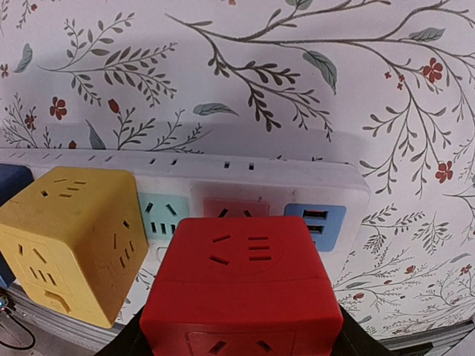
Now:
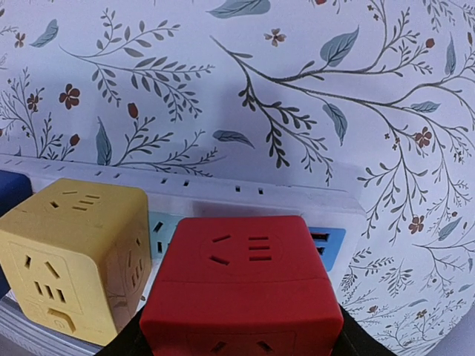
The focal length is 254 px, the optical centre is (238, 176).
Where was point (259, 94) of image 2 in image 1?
[229, 58]
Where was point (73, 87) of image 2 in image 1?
[58, 98]
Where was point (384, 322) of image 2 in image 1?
[425, 281]
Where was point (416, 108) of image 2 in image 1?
[417, 38]
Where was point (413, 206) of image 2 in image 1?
[437, 151]
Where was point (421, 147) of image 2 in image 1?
[432, 82]
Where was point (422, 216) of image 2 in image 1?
[449, 162]
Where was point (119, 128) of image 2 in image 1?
[107, 126]
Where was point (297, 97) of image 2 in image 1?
[272, 52]
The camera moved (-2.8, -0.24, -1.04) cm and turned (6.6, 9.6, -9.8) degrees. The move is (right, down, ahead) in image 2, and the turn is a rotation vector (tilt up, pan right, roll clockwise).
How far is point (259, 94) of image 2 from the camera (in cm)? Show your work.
Same point in image 1: (229, 58)
Lens distortion: too large to triangulate
Depth: about 13.8 cm
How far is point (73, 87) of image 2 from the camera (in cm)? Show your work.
Same point in image 1: (58, 98)
Lens distortion: too large to triangulate
Depth: about 13.1 cm
